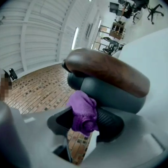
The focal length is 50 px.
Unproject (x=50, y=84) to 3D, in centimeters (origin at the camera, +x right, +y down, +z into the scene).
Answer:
(-67.6, 0.7, 89.2)

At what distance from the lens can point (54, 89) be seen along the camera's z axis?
0.825 metres

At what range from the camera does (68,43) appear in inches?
87.72

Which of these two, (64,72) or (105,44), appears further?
(105,44)

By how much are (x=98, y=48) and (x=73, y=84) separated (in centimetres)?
559.2

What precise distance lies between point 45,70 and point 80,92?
1658mm

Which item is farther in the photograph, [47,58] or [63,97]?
[47,58]

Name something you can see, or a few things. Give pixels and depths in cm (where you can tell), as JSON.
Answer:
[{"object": "handle", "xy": [108, 72]}, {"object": "cloth", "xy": [82, 111], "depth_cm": 7.1}]

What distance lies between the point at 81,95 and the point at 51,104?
741 millimetres

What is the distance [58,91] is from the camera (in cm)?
82.0

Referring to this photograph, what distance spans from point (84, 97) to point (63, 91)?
0.853 metres

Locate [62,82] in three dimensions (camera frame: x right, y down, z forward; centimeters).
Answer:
(-46.5, -3.8, 104.3)

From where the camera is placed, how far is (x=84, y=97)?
8.8 centimetres

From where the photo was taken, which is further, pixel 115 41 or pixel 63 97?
pixel 115 41

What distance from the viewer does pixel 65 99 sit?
0.739 metres

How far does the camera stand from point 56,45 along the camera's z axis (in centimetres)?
170.7

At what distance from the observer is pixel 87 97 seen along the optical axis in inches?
3.45

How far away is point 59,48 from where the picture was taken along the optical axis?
1809mm
